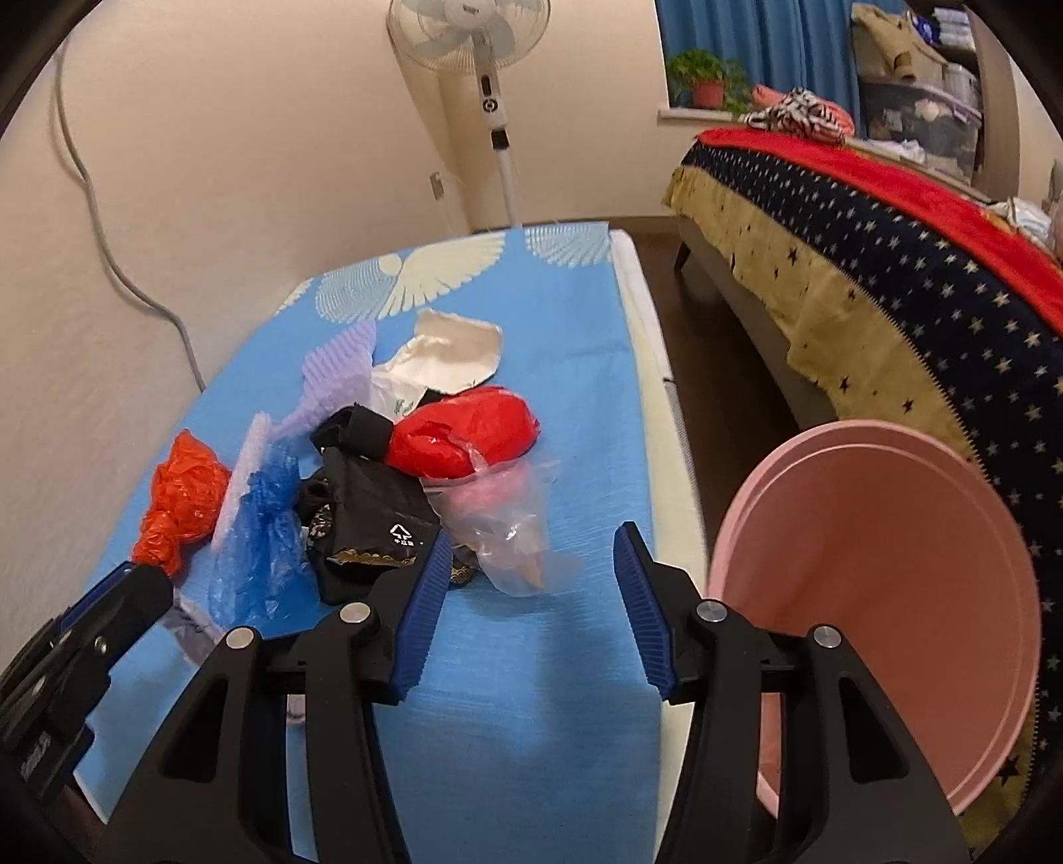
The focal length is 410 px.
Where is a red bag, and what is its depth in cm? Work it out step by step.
Position in the image: (489, 421)
Endpoints: (385, 461), (530, 411)
Size in the image = √((530 − 385)² + (461 − 411)²) = 153 px
Real size ≈ 8.3 cm
Distance = focal length × real size ÷ size in the image = 410 × 8.3 ÷ 153 = 22.2 cm
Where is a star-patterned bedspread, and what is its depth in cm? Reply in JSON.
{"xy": [802, 232], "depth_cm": 37.1}
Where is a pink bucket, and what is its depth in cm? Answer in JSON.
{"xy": [865, 529], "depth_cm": 22.4}
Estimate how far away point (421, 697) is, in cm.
13.6
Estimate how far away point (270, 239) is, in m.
0.454
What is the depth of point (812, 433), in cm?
20.1
